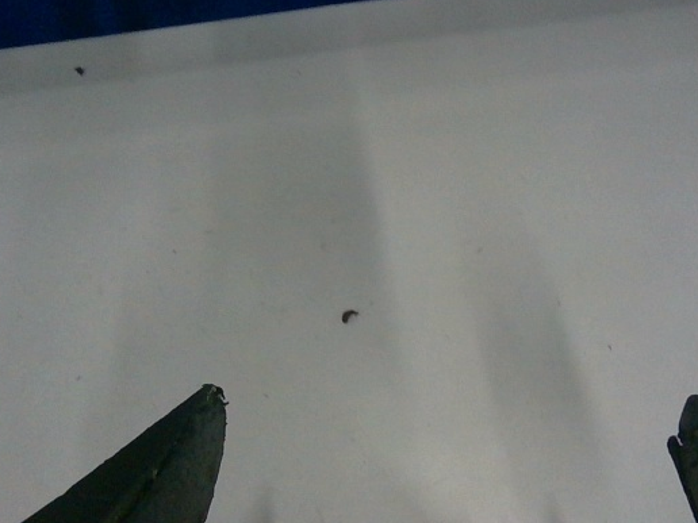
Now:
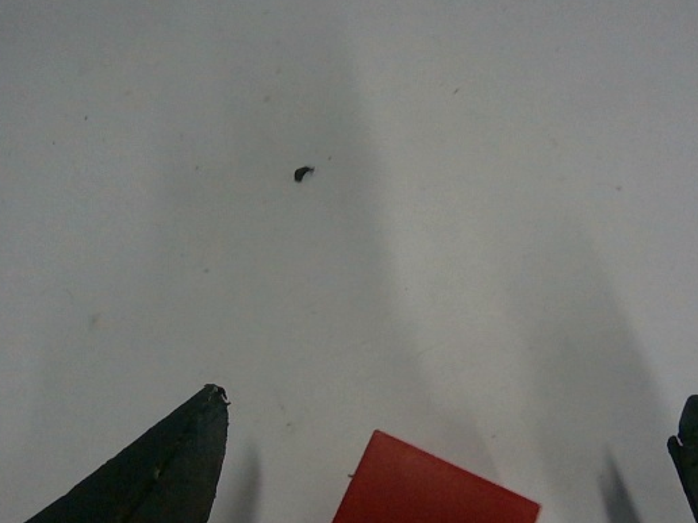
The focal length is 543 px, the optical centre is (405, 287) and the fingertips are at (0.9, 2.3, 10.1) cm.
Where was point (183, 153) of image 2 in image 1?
[252, 289]
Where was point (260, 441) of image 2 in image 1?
out of view
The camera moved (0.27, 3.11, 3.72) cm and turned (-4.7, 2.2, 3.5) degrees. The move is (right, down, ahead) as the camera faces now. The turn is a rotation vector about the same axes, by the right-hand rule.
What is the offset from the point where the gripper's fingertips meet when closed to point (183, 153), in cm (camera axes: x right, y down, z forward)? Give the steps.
Same point in image 1: (252, 289)
Lens distortion: small
Without the rotation = (252, 289) rotated by (4.7, -2.2, -3.5) degrees = (228, 254)
Parallax in y = 254 - 153 = 101 px
Pixels from centre = 254 - 287 = -33 px
Depth = (focal length * move down - pixels from centre * move ahead) / parallax = (543 * 3.11 - (-33) * 3.72) / 101 = (1688.73 - (-122.76)) / 101 = 1811.49 / 101 = 17.9 cm
Right of the camera = (x - centre x) * depth / focal length = (183 - 405) * 17.9 / 543 = -7.3 cm
Down from the camera = (y - centre y) * depth / focal length = (153 - 287) * 17.9 / 543 = -4.4 cm
From the fingertips = (right, down, depth) - fingertips = (-7.3, -4.4, 17.9) - (0.9, 2.3, 10.1) = (-8.2, -6.7, 7.8) cm
Would the fingertips close on that exact spot? no
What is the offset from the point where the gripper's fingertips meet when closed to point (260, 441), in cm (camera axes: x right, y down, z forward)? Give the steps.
Same point in image 1: out of view, so can't triangulate
Depth ≈ 13.7 cm
Right of the camera = (x - centre x) * depth / focal length = (260 - 405) * 13.7 / 543 = -3.7 cm
Down from the camera = (y - centre y) * depth / focal length = (441 - 287) * 13.7 / 543 = 3.9 cm
From the fingertips = (right, down, depth) - fingertips = (-3.7, 3.9, 13.7) - (0.9, 2.3, 10.1) = (-4.6, 1.6, 3.6) cm
Would the fingertips close on that exact spot? no
